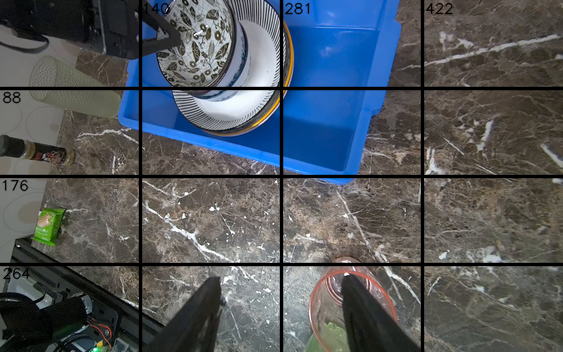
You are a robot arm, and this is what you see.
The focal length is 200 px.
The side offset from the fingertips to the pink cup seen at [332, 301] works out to 7.5 cm to the right.
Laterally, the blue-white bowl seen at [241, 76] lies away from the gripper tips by 5.1 cm to the left.
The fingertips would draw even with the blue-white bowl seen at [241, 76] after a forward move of 23.1 cm.
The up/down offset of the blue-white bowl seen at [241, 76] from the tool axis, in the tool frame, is 7.8 cm up.
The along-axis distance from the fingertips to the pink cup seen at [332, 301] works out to 11.4 cm.
